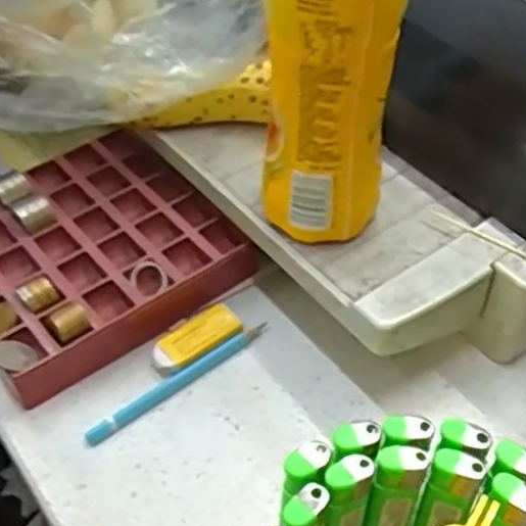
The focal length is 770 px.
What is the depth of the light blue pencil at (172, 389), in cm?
41.4
